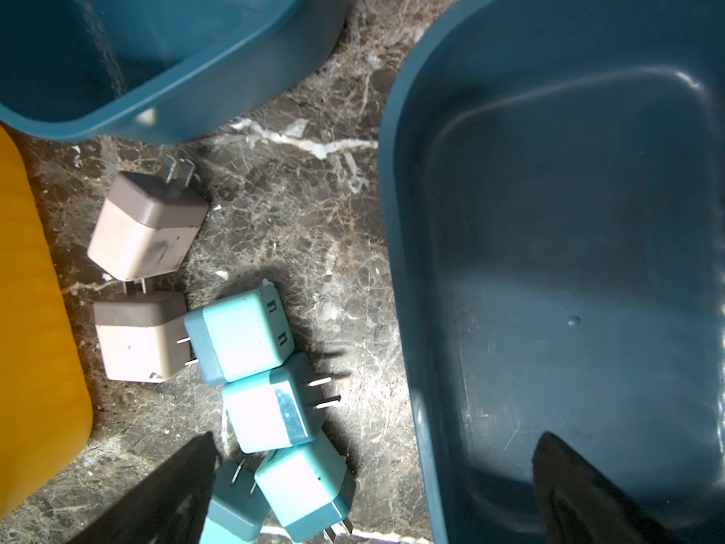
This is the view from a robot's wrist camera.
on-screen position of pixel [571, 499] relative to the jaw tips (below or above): below
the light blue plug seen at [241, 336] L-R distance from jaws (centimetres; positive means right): -6.8
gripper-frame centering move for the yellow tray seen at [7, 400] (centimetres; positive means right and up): [-19.1, -4.3]
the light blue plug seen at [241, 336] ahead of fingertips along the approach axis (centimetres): 6.9
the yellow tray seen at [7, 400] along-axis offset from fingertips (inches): 2.1
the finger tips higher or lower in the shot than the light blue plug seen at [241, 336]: lower
